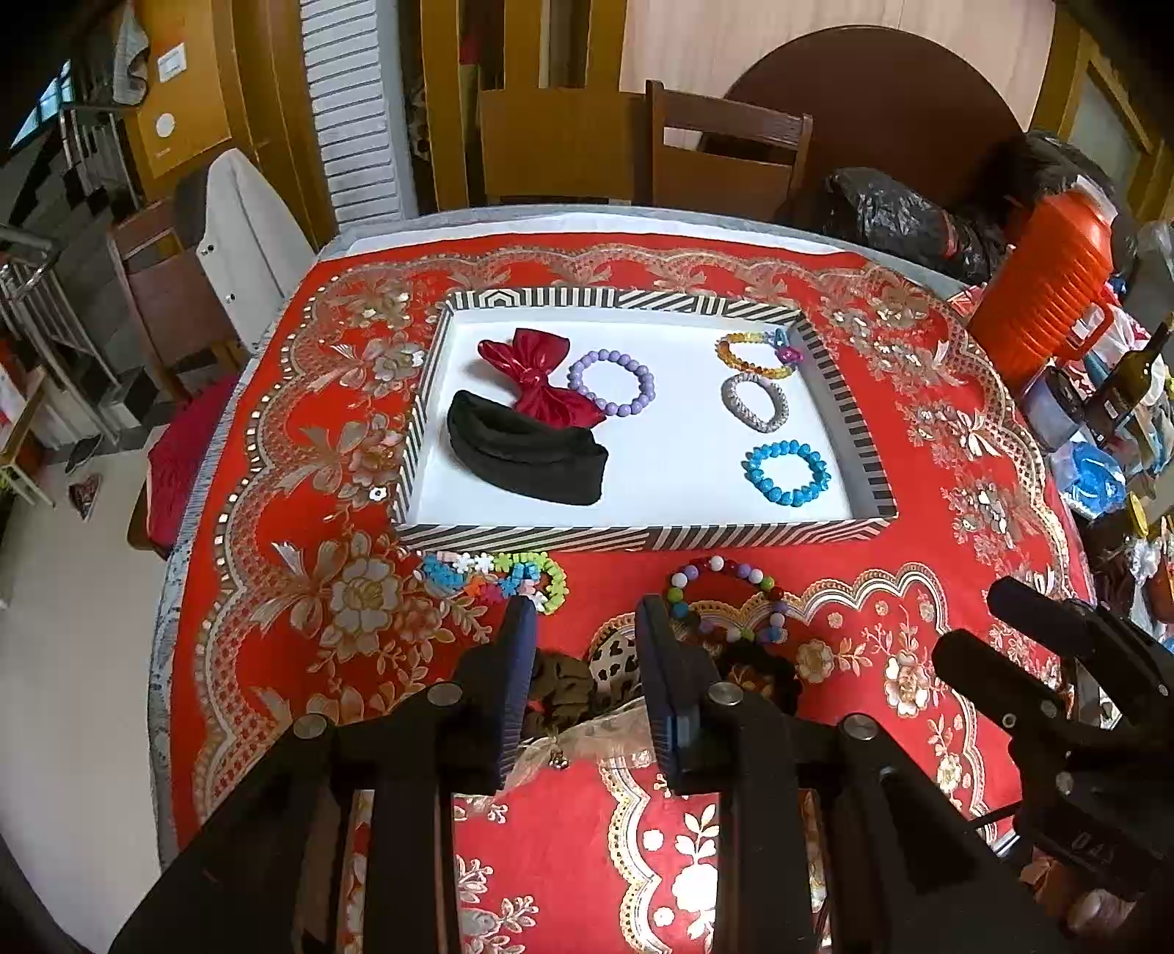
Question: Which is closest to the camera between the tray and the olive fabric scrunchie at (x=515, y=452)?
Answer: the olive fabric scrunchie

Question: Compute the depth of the red bow in camera coordinates. No need to be exact. Write numbers in words.
Answer: thirty-three centimetres

Question: How much jaw opening does the olive fabric scrunchie at (x=515, y=452) require? No need to be exact. Write numbers in words.
Answer: five centimetres

Question: Along whichever side is longest, how long is the olive fabric scrunchie at (x=515, y=452)? No need to be exact. Write numbers in words.
Answer: ten centimetres

